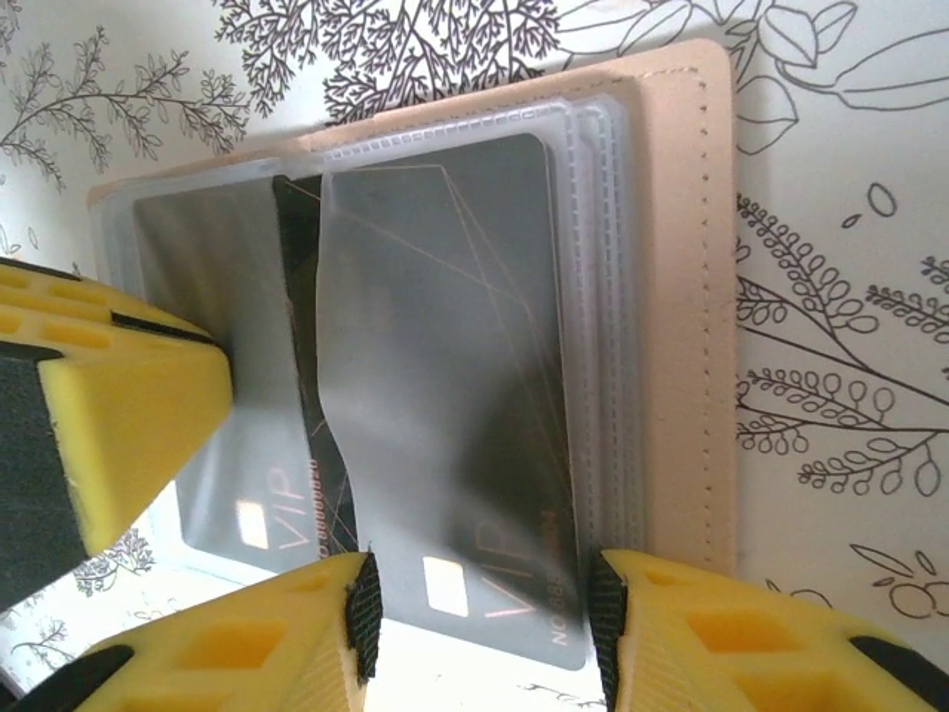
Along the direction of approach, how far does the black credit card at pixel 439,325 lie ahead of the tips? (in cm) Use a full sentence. For the fingertips to be even with the black credit card at pixel 439,325, the arm must advance 2.0 centimeters.
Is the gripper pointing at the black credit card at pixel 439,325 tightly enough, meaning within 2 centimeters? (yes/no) no
